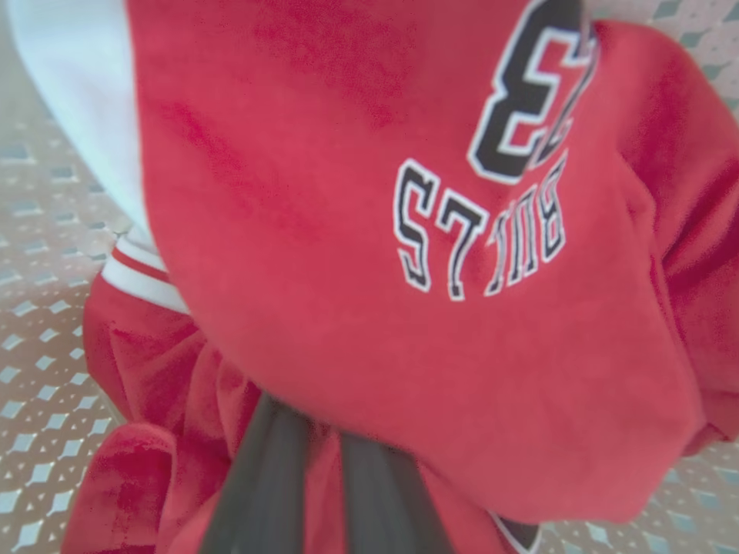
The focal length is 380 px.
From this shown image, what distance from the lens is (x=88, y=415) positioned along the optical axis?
14.8 centimetres

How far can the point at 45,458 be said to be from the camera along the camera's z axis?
0.13 metres

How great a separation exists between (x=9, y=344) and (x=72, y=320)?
0.03 metres

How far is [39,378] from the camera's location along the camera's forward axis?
0.435 ft

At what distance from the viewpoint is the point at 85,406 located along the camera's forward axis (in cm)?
14.7

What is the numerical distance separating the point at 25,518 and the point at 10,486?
0.01m

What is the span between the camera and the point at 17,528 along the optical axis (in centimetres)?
10.8

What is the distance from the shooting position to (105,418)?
154 mm

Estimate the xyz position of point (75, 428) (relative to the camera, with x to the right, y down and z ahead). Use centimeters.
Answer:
(-12.0, 6.3, 14.1)

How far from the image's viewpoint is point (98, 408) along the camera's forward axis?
15.2 cm

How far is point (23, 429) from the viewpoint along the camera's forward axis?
12.3 centimetres

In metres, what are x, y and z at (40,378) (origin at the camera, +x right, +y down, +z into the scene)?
(-0.128, 0.040, 0.133)

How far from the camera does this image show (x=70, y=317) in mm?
143

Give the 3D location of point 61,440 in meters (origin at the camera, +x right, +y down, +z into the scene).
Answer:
(-0.121, 0.065, 0.135)
